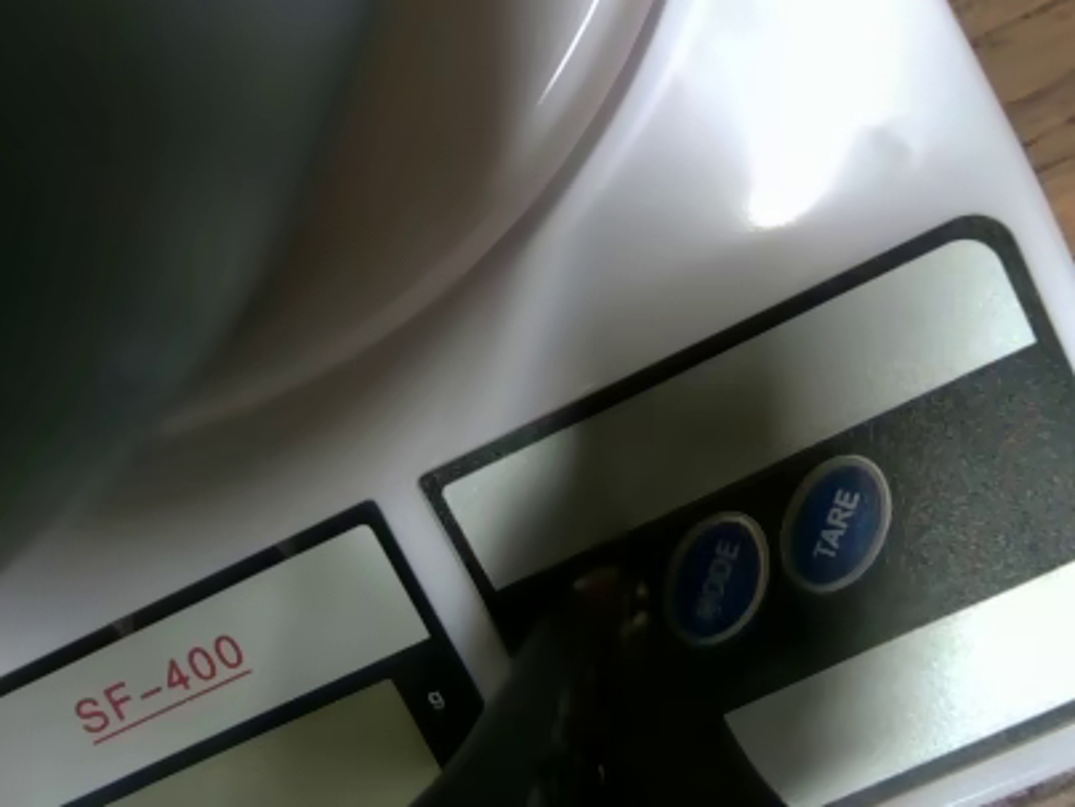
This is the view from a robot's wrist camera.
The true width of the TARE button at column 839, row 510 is 1.1 centimetres.
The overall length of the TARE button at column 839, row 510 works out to 1.6 centimetres.
